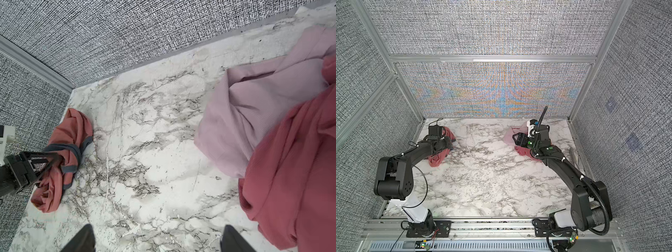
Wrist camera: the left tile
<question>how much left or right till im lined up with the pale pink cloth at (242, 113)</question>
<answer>Right by 0.117m.</answer>
